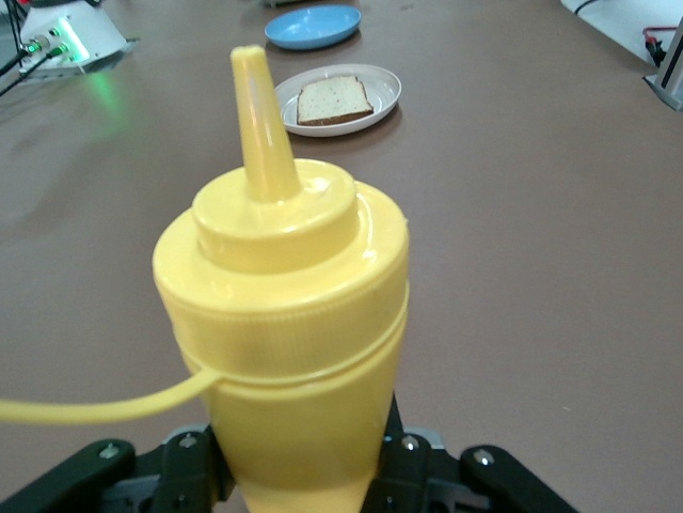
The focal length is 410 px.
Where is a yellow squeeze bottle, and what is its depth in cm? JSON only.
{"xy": [281, 273], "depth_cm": 8.3}
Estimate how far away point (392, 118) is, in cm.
57.6
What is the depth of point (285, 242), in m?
0.08
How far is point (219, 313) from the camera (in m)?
0.08
